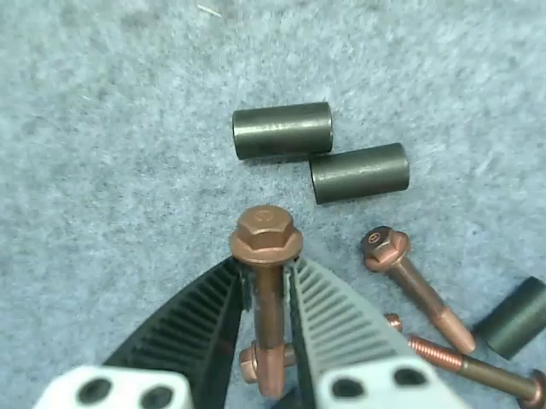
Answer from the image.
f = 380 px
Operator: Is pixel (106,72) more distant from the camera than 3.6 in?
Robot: Yep
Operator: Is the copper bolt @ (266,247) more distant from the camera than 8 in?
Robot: Nope
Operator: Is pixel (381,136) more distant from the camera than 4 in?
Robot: Yep
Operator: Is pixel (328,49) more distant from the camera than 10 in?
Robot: Nope
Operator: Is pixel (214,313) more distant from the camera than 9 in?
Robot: Nope
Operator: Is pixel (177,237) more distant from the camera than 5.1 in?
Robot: Yep
